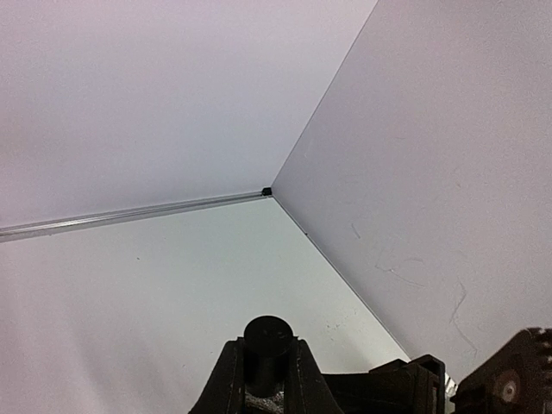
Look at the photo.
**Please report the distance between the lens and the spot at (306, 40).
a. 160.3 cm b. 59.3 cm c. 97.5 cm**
b.

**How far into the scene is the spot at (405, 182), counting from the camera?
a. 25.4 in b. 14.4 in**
a.

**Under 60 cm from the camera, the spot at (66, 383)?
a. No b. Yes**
b.

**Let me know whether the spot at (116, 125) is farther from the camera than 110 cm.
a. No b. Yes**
a.

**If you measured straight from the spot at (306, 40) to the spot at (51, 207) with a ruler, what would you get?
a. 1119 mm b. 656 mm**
b.

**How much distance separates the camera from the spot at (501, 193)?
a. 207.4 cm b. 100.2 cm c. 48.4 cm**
c.

